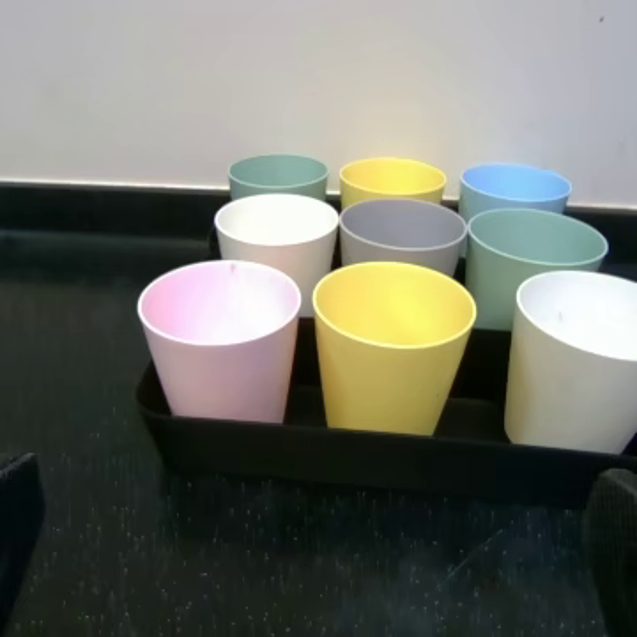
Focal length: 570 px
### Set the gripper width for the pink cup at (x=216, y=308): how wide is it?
7.4 cm

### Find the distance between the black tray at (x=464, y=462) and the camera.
28.4 cm

